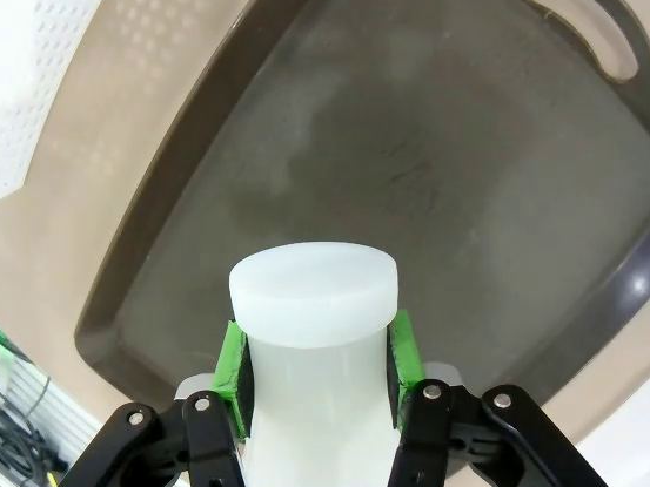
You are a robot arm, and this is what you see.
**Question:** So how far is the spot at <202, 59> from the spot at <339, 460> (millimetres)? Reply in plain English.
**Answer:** The spot at <339, 460> lies at a distance from the spot at <202, 59> of about 216 millimetres.

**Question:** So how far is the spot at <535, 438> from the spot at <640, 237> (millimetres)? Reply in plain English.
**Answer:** The spot at <640, 237> lies at a distance from the spot at <535, 438> of about 213 millimetres.

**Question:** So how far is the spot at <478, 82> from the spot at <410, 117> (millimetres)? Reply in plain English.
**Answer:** The spot at <410, 117> lies at a distance from the spot at <478, 82> of about 43 millimetres.

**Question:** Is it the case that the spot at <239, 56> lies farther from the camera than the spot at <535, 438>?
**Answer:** yep

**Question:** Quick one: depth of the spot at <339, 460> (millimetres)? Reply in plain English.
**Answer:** From where the picture was taken, the spot at <339, 460> is about 128 millimetres away.

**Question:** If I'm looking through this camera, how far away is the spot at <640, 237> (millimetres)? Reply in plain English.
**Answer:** In camera coordinates, the spot at <640, 237> has a depth of 221 millimetres.

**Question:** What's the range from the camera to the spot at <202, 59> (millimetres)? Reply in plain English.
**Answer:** From the viewpoint of this photo, the spot at <202, 59> is 224 millimetres away.

